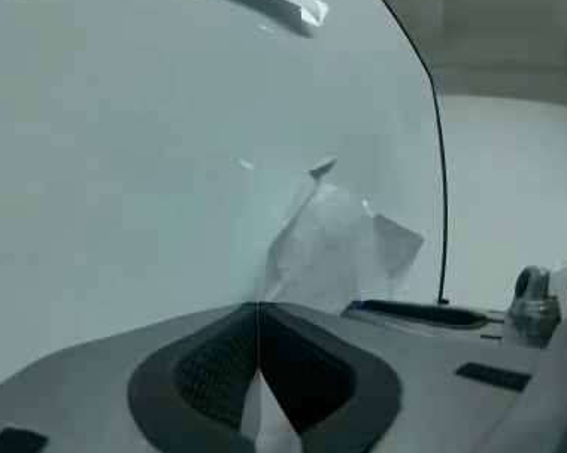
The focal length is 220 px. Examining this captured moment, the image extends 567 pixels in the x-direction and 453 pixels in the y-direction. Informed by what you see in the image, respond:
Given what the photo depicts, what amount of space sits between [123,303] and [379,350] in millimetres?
93

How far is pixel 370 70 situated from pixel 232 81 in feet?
0.681

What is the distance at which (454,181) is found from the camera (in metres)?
1.209

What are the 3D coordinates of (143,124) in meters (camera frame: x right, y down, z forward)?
(-0.057, -0.041, 0.076)

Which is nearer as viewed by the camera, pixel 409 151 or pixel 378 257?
pixel 378 257

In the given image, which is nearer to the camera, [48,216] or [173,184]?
[48,216]

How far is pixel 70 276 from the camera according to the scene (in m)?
0.060

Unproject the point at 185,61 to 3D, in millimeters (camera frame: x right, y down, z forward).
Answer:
(-47, -80, 85)

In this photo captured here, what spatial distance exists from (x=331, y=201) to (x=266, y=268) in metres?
0.063

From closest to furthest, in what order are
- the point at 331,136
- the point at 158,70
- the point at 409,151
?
the point at 158,70
the point at 331,136
the point at 409,151

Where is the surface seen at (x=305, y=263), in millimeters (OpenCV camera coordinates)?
(13, 23, 140)

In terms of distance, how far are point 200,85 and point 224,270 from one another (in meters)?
0.091

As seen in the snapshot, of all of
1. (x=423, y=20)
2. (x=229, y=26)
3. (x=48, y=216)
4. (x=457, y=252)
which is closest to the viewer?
(x=48, y=216)

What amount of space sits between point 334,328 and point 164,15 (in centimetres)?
17.0

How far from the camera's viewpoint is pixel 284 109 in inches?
5.06

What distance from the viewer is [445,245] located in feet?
1.381

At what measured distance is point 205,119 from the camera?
9.4 cm

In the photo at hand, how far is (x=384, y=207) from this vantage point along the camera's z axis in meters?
0.214

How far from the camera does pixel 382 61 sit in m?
0.256

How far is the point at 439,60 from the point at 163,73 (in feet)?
8.306

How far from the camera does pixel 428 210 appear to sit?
332mm

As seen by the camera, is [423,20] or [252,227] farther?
[423,20]

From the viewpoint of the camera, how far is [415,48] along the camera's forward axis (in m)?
0.454
